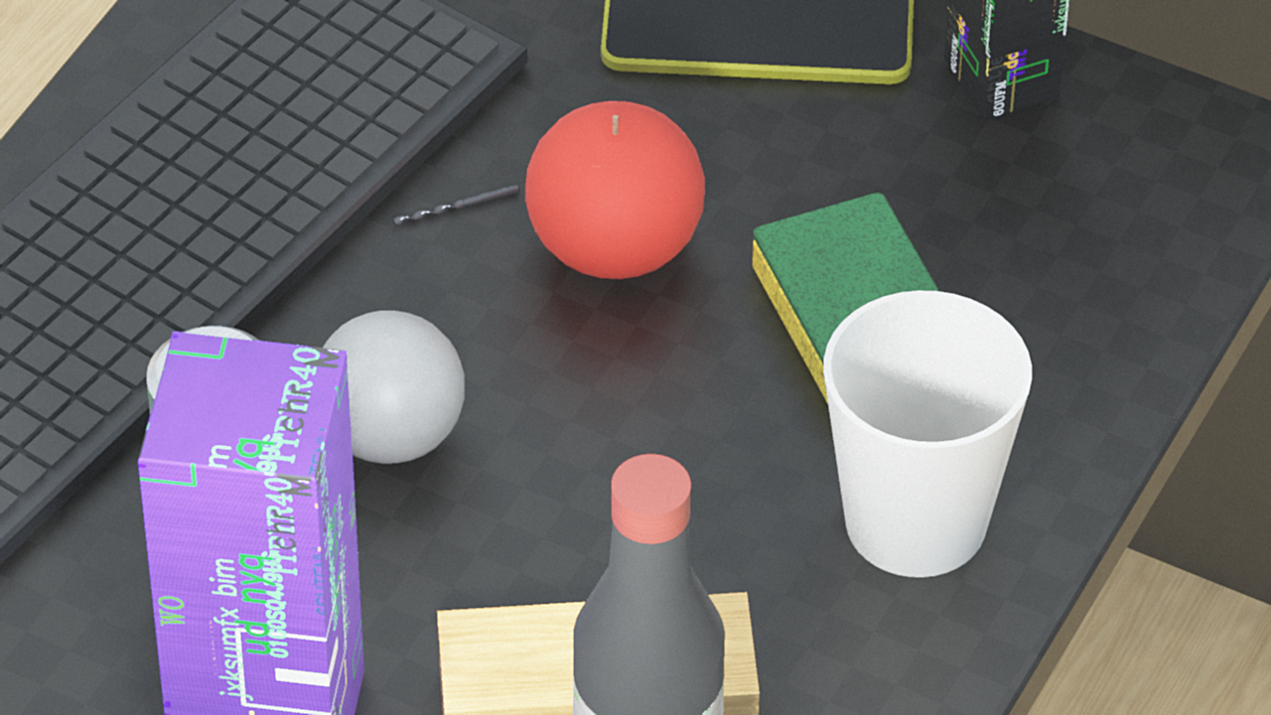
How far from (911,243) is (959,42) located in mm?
131

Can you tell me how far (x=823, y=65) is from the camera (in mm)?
2402

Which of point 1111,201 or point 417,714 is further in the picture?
point 1111,201

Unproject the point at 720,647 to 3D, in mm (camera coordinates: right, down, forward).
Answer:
(33, 114, 2008)

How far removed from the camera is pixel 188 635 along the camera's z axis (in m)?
2.062

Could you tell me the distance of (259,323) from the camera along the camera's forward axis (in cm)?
230.5

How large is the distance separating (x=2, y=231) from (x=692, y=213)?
1.026 ft

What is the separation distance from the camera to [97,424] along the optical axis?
2245mm

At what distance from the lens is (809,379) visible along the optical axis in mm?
2285

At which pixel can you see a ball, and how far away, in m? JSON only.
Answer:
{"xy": [399, 384], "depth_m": 2.204}

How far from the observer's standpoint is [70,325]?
2281 millimetres

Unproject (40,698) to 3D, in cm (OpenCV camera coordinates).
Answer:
(-25.1, 14.4, 216.6)

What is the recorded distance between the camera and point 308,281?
7.617 ft

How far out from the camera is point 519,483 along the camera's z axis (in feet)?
7.365

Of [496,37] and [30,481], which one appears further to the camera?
[496,37]

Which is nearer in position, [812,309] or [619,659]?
[619,659]

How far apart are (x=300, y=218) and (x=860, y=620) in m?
0.329

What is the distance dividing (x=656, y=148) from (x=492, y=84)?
13.8cm

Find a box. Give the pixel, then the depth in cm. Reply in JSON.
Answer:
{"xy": [253, 529], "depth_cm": 200.5}
